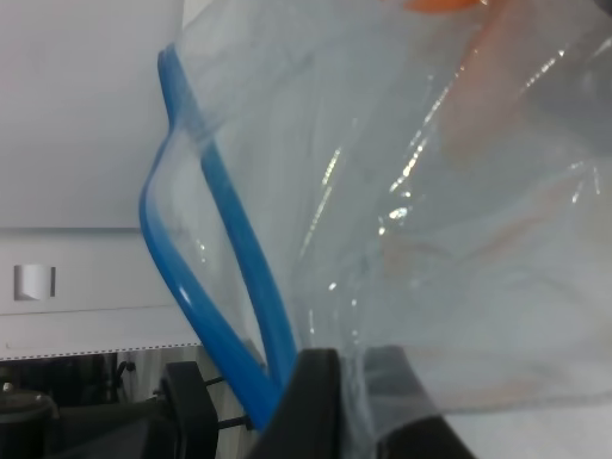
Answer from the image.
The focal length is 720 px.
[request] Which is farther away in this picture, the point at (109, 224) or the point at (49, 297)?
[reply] the point at (49, 297)
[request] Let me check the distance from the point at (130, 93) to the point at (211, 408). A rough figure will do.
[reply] 20 in
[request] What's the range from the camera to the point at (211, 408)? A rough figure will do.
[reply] 25 in
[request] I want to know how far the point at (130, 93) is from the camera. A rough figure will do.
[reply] 38 in
